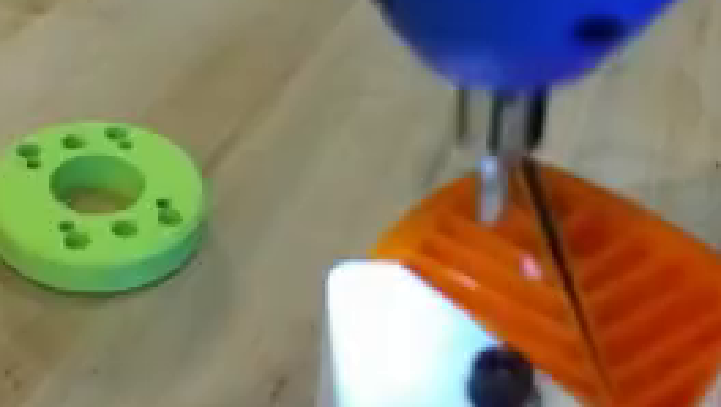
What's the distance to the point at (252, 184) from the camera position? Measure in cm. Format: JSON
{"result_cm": 44.3}

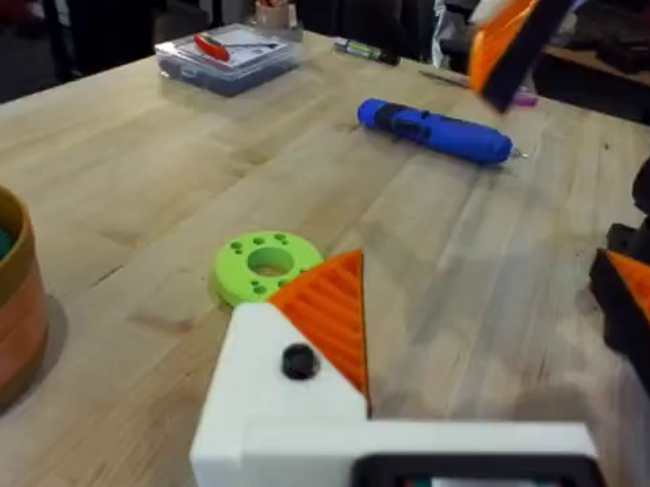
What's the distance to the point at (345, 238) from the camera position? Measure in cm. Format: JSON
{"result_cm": 47.3}

